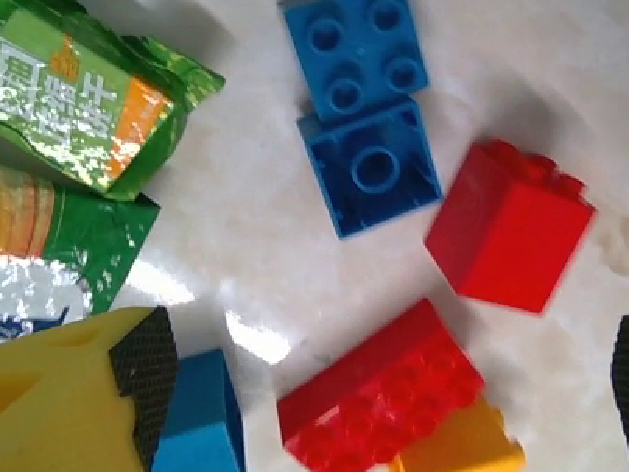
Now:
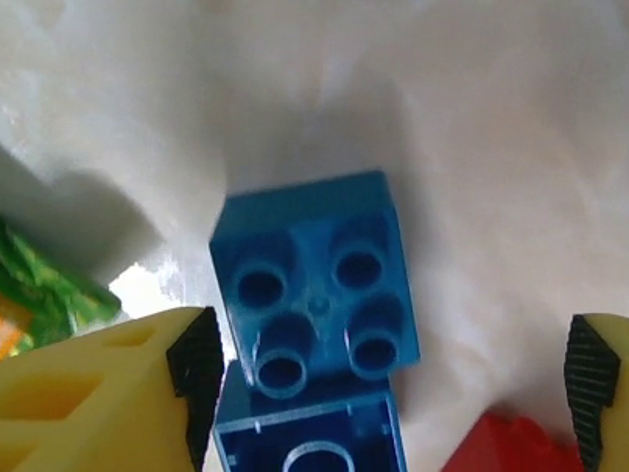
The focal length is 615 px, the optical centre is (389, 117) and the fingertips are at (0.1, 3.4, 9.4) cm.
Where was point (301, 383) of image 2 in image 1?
[359, 102]
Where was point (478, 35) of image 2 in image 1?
out of view
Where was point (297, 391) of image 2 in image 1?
[357, 108]
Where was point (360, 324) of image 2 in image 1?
[392, 57]
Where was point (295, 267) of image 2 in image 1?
[344, 24]
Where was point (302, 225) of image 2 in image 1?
out of view
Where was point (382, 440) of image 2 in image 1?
[414, 139]
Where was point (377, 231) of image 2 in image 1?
out of view
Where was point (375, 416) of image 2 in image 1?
[408, 121]
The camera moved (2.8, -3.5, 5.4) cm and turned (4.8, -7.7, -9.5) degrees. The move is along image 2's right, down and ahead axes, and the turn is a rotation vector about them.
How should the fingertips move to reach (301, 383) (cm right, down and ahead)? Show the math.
In image 1: (359, 102)
Lens distortion: small
Without the rotation = (359, 102) rotated by (-4.8, 7.7, 9.5) degrees = (440, 156)
Disparity in y = 156 - 383 = -227 px
Pixels from centre = 156 - 117 = 39 px
Depth = (focal length · move down - pixels from centre · move ahead) / disparity = (615 · (-3.5) - 39 · 5.4) / (-227) = (-2152.5 - 210.6) / (-227) = -2363.1 / (-227) = 10.4 cm
Right of the camera = (x - centre x) · depth / focal length = (301 - 389) · 10.4 / 615 = -1.5 cm
Down from the camera = (y - centre y) · depth / focal length = (383 - 117) · 10.4 / 615 = 4.5 cm
From the fingertips = (right, down, depth) - fingertips = (-1.5, 4.5, 10.4) - (0.1, 3.4, 9.4) = (-1.6, 1.1, 1.0) cm
Between the fingers? maybe
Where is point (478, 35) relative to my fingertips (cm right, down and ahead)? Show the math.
In image 1: out of view, so can't triangulate
Estimated depth ≈ 11.6 cm
Right of the camera = (x - centre x) · depth / focal length = (478 - 389) · 11.6 / 615 = 1.7 cm
Down from the camera = (y - centre y) · depth / focal length = (35 - 117) · 11.6 / 615 = -1.5 cm
From the fingertips = (right, down, depth) - fingertips = (1.7, -1.5, 11.6) - (0.1, 3.4, 9.4) = (1.6, -4.9, 2.2) cm
Between the fingers? no
